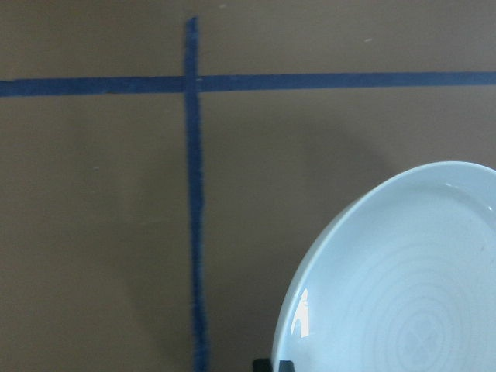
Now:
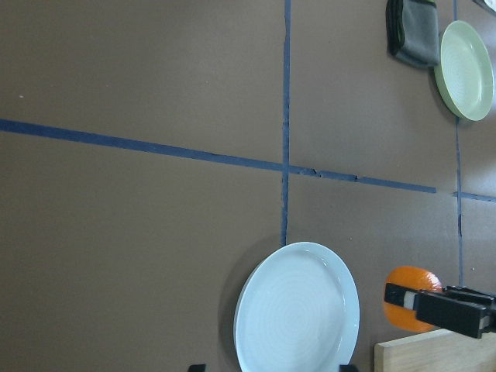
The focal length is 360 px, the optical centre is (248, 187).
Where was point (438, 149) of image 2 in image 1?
out of view
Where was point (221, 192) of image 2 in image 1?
out of view
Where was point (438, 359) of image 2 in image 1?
out of view
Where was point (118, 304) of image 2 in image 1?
out of view
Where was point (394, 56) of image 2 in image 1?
out of view
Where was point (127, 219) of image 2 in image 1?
out of view
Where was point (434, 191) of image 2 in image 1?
out of view
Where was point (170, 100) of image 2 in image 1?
out of view
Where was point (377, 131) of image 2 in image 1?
out of view
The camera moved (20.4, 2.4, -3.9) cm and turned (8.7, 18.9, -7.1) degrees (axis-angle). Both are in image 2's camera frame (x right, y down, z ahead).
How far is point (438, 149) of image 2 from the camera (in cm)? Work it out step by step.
Same point in image 1: out of view, so can't triangulate
Estimated depth ≈ 62.5 cm
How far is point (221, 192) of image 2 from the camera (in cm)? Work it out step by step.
Same point in image 1: out of view, so can't triangulate
Estimated depth ≈ 40.1 cm
